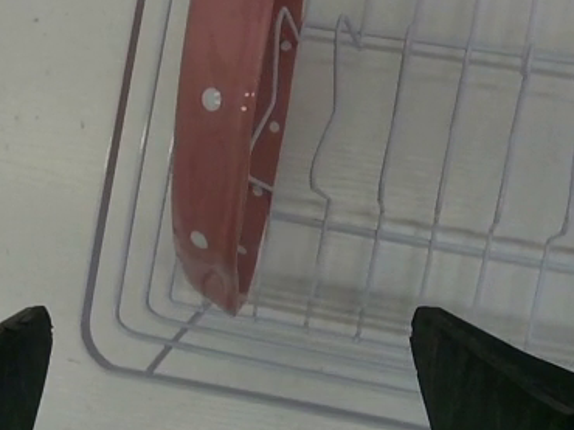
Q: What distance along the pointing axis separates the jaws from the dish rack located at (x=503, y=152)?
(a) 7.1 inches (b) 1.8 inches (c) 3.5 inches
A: a
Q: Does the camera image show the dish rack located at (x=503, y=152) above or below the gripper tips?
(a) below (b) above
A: b
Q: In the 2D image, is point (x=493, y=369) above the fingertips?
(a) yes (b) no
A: b
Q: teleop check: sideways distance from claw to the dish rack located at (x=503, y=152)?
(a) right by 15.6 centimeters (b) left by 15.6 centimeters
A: a
